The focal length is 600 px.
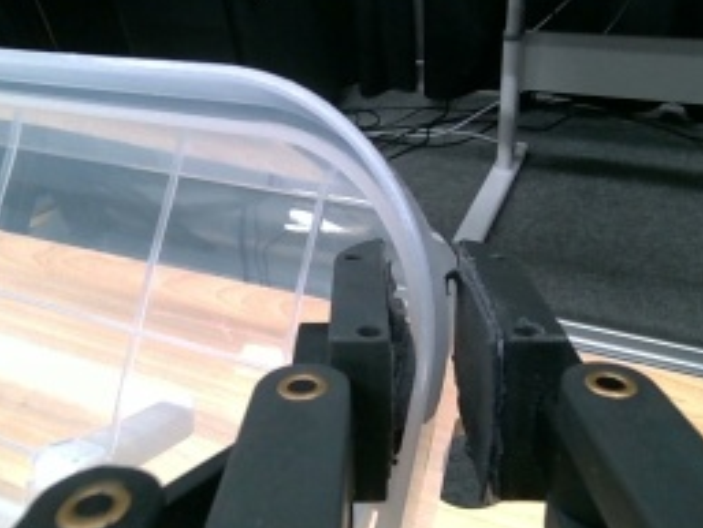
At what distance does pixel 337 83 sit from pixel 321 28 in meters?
0.230

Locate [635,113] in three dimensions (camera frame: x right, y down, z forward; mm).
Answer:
(874, -462, 1774)

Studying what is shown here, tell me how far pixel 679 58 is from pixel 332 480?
151.9 cm

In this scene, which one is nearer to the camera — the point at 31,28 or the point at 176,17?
the point at 31,28

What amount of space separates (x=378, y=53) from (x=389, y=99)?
0.519ft

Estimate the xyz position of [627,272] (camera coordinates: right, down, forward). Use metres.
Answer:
(0.610, 0.018, 1.285)

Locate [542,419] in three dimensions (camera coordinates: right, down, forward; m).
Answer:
(0.025, 0.020, 0.076)

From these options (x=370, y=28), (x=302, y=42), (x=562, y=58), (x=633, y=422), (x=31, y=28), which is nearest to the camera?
(x=633, y=422)

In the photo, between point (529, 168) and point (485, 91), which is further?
point (485, 91)

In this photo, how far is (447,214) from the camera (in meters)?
1.497

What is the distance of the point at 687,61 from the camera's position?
4.226 ft

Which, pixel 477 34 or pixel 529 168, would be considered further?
pixel 477 34

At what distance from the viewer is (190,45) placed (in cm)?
151.0

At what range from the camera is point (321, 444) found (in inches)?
2.45

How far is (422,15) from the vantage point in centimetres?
183.2

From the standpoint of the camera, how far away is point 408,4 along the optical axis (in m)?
1.851

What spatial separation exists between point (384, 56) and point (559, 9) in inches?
24.91

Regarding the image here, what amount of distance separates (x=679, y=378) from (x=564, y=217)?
1210mm

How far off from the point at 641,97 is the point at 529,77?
26.8 cm

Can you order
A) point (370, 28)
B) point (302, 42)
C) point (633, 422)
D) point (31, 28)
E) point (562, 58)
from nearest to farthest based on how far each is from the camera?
point (633, 422), point (31, 28), point (562, 58), point (302, 42), point (370, 28)

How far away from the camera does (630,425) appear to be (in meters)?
0.063

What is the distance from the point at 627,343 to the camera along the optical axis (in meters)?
1.138

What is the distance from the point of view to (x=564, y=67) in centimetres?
140.1
